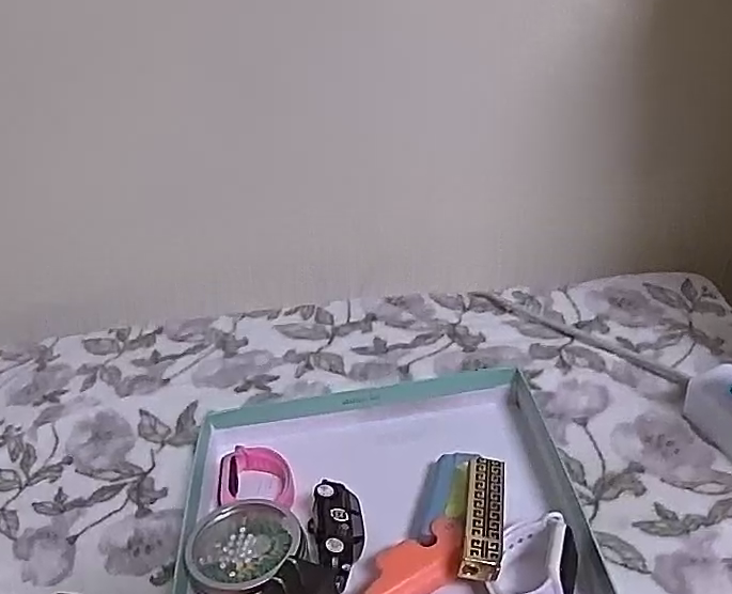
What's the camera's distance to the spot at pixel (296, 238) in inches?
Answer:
25.6 inches
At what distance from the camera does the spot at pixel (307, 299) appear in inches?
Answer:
26.6 inches
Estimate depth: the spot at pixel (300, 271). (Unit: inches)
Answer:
26.2 inches
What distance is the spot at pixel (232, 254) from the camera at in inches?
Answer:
26.0 inches
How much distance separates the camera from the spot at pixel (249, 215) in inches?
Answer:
25.2 inches
